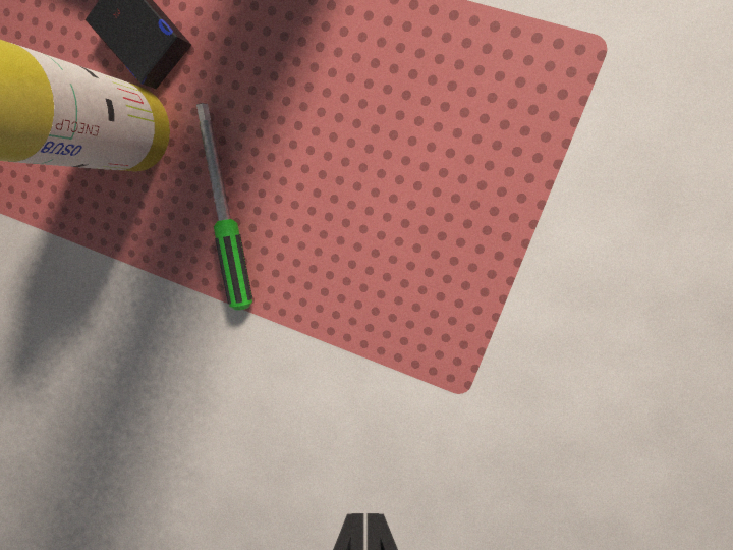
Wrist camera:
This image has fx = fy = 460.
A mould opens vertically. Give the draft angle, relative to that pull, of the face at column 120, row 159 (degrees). 0 deg.
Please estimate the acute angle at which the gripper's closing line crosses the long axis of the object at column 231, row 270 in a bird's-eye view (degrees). 80 deg.
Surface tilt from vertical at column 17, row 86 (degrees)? 25 deg.
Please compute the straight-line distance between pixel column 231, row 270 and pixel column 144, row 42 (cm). 14.0 cm.
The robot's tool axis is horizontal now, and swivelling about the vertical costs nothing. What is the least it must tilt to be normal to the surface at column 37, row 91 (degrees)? 0 deg.
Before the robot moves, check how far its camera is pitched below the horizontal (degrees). 75 deg.
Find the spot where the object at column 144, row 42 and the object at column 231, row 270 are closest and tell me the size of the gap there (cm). 3.0 cm.
